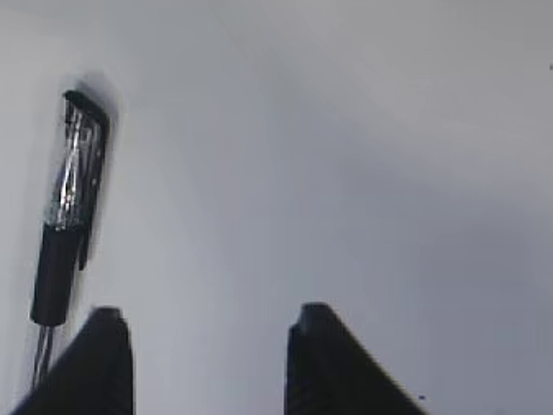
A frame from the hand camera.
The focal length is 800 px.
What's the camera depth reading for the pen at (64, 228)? 216 mm
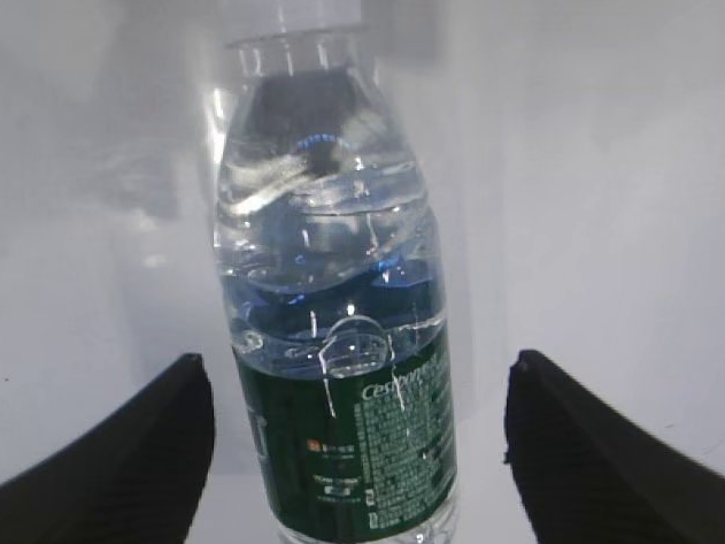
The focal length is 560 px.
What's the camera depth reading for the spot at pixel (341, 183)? 129 mm
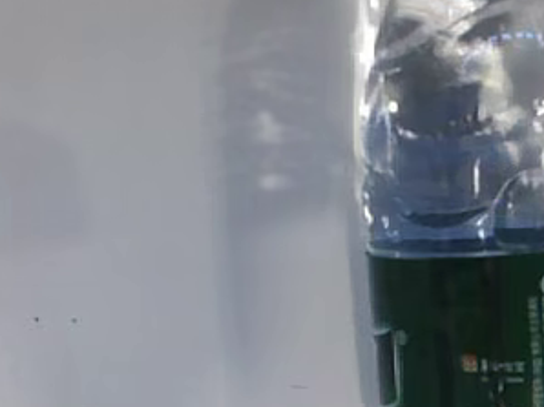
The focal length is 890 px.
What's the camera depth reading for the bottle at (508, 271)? 164 mm
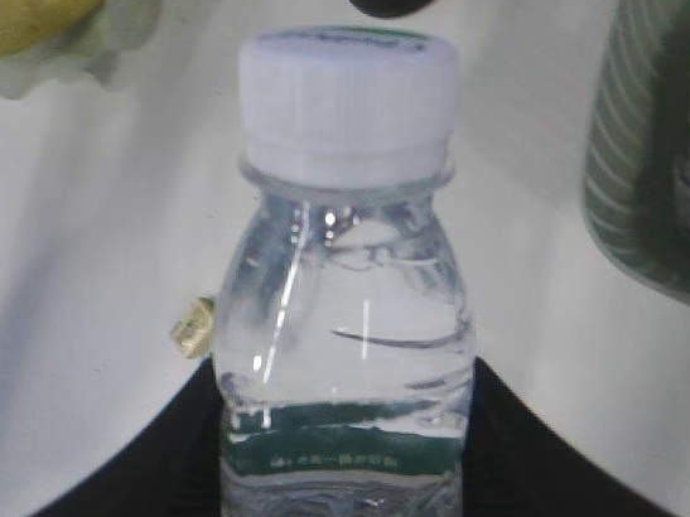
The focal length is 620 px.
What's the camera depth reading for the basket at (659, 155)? 282 mm
